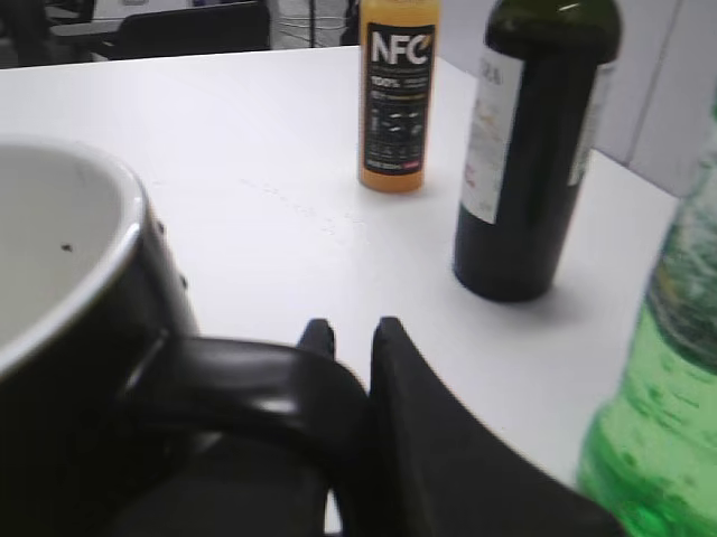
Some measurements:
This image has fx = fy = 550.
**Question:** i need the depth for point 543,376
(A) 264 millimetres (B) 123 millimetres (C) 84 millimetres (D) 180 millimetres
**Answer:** A

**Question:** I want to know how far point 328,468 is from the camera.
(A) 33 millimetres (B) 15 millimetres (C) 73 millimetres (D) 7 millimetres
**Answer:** C

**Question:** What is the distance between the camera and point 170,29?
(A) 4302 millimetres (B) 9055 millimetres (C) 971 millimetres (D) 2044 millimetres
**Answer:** C

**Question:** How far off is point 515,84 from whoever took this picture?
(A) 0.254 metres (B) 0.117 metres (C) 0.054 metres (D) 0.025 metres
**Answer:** A

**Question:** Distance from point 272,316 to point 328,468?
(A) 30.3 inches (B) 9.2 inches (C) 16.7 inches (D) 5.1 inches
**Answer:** B

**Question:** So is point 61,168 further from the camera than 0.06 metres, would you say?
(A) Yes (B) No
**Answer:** A

